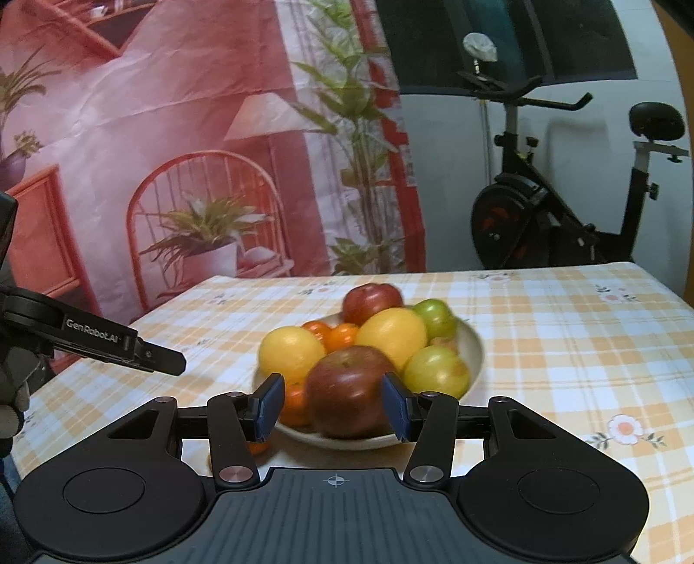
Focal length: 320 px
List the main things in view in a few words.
plate of fruit, checked tablecloth, exercise bike, printed backdrop, robot grippers
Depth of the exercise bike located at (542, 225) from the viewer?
Approximately 1016 millimeters.
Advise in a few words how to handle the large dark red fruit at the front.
Grip gently around its sides, avoid bruising
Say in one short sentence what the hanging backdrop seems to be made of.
The backdrop seems to be made of thin printed fabric.
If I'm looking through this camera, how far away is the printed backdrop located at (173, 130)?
626 millimeters.
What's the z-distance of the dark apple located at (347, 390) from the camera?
Its depth is about 180 millimeters.
